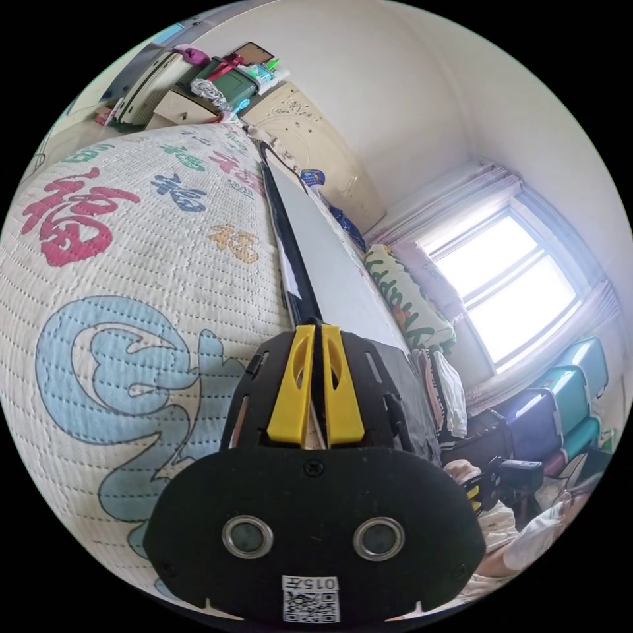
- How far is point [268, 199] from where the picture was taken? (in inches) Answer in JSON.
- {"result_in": 16.4}
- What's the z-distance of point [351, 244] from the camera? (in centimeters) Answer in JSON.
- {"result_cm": 171.1}
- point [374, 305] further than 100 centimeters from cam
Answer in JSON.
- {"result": false}
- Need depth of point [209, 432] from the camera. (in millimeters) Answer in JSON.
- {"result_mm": 103}
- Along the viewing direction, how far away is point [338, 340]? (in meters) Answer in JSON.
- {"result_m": 0.106}
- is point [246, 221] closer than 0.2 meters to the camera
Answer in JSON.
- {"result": false}
